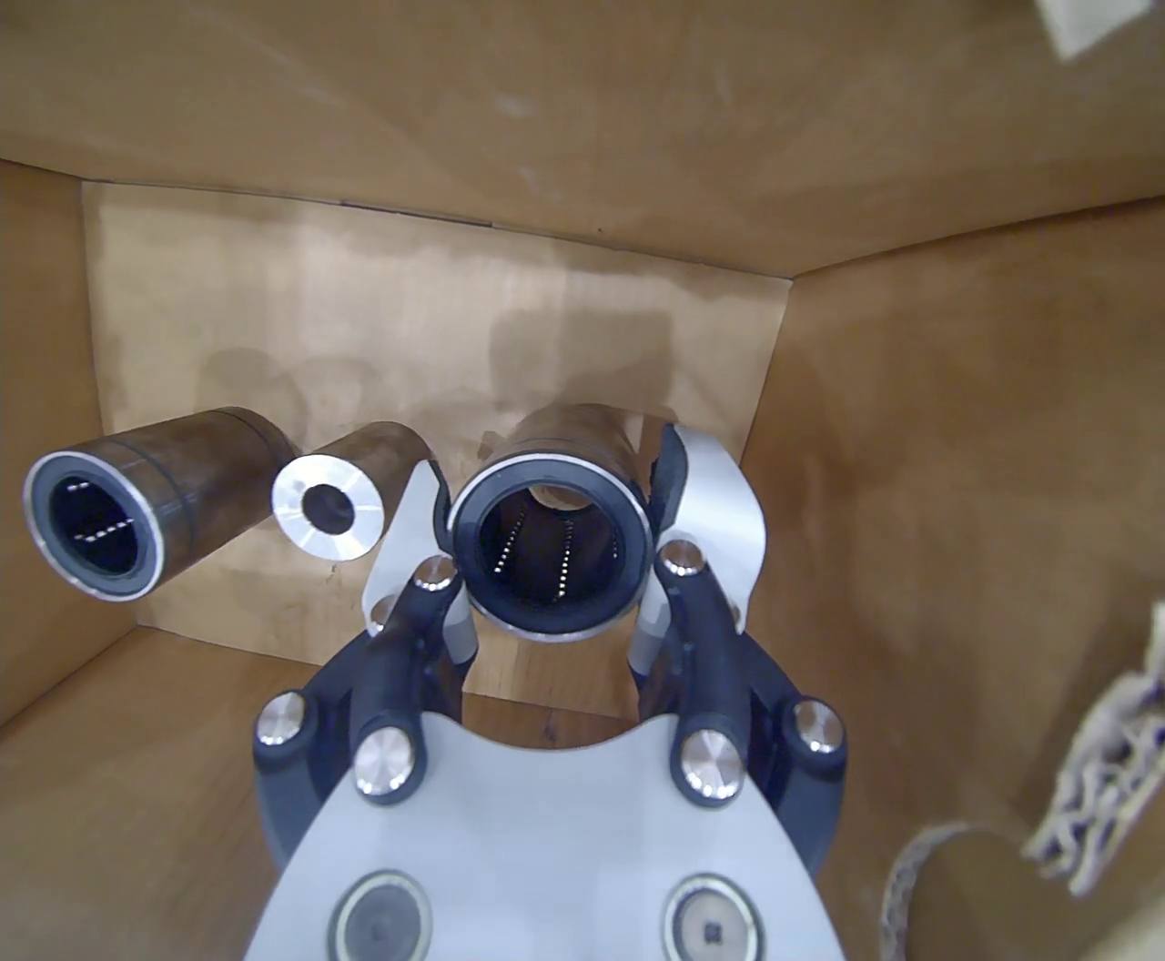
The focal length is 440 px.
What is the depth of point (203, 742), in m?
0.170
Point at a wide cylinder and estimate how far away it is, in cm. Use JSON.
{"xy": [96, 513], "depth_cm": 13.8}
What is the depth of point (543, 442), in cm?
10.2
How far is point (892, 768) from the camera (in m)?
0.080
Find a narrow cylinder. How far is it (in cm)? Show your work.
Location: (328, 505)
Endpoints: (302, 550), (381, 422)
Span in pixels = √((381 − 302)² + (550 − 422)²) = 150 px
Physical span ≈ 5.4 cm
Depth = focal length × physical span / span in pixels = 440 × 5.4 / 150 = 15.8 cm
